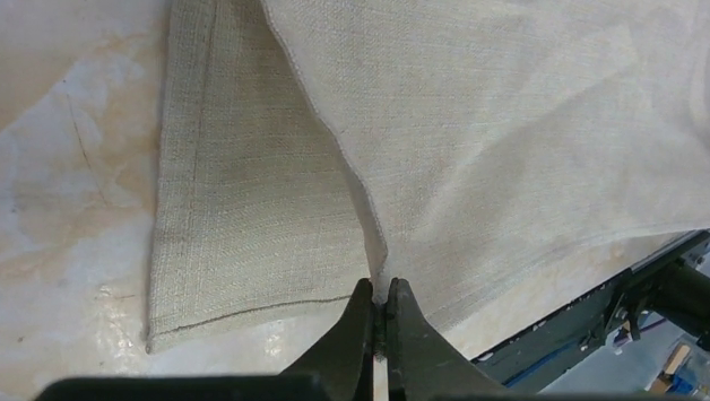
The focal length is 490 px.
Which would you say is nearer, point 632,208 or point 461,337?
point 461,337

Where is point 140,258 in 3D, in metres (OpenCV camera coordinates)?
(-0.070, 0.019, 0.163)

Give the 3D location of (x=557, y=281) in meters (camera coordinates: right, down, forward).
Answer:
(0.161, 0.064, 0.374)

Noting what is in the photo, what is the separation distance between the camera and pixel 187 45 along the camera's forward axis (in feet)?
0.457

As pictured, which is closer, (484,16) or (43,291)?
(43,291)

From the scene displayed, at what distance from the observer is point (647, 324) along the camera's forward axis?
1.909 feet

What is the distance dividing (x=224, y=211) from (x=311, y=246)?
0.045 m

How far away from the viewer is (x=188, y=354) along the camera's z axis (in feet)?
0.638

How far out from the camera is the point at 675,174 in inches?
14.16

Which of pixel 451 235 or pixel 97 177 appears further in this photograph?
pixel 451 235

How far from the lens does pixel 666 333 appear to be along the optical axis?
706 mm

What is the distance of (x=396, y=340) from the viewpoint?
9.5 centimetres

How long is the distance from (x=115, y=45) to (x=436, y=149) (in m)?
0.129

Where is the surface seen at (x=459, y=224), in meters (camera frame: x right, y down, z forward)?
(0.051, 0.012, 0.234)

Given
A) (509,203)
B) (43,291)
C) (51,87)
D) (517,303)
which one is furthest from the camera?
(517,303)

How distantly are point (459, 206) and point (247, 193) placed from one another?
0.105 m

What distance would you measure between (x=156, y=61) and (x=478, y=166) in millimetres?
151

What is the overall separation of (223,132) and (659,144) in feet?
1.051

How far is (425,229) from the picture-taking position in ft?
0.723

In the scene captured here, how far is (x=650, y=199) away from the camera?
0.355 metres

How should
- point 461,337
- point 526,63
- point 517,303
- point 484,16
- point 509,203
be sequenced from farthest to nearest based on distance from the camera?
point 517,303 > point 461,337 > point 509,203 > point 526,63 > point 484,16

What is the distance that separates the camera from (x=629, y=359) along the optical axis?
649mm

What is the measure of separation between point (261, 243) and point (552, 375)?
15.78 inches
